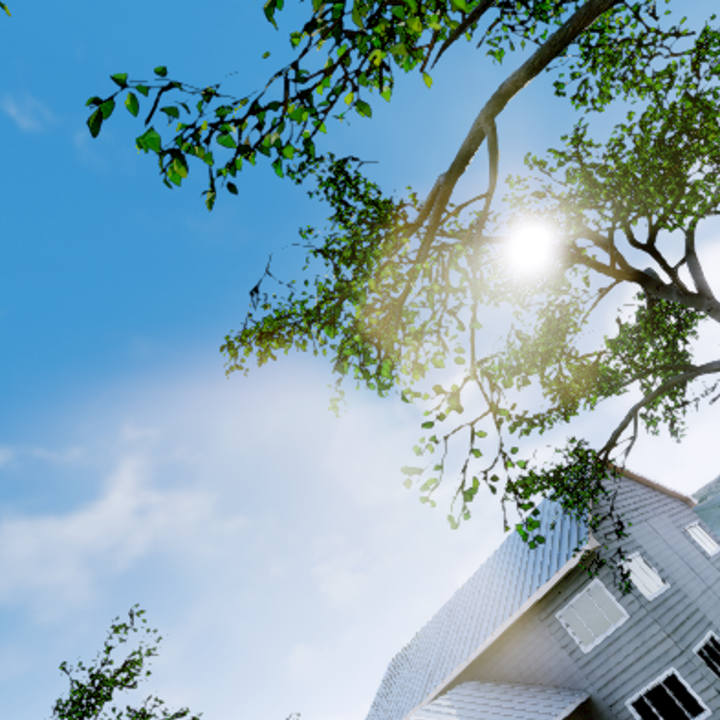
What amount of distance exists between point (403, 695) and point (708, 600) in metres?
12.2

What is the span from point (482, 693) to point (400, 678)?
8.08 meters

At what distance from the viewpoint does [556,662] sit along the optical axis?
680 inches

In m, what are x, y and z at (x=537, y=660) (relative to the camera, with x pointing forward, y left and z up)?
(17.72, -5.78, -9.77)

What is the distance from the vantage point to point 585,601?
16.8 m

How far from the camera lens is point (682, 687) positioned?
14649 mm

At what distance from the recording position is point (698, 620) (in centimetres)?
1644

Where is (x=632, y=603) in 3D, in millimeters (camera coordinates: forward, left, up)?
(15749, -7934, -7096)

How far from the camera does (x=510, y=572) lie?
68.6ft

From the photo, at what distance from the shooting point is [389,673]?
27.1 m

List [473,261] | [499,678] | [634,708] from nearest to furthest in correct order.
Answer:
[473,261] → [634,708] → [499,678]

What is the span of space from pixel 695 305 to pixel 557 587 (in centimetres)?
969

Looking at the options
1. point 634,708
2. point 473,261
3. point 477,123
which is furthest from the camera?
point 634,708

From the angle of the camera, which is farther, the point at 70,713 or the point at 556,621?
the point at 70,713

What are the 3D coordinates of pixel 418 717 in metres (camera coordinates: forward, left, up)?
(16.94, -1.84, -10.98)

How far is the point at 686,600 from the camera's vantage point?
1706 centimetres

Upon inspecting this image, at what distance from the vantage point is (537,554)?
1953cm

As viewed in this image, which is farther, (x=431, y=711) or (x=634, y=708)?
(x=431, y=711)

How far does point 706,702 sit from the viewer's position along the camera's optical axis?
46.5ft

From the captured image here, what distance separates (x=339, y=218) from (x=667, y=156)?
7.54 m

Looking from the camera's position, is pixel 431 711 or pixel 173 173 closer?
pixel 173 173

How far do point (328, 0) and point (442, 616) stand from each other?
81.0ft

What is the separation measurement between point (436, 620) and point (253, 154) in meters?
23.9
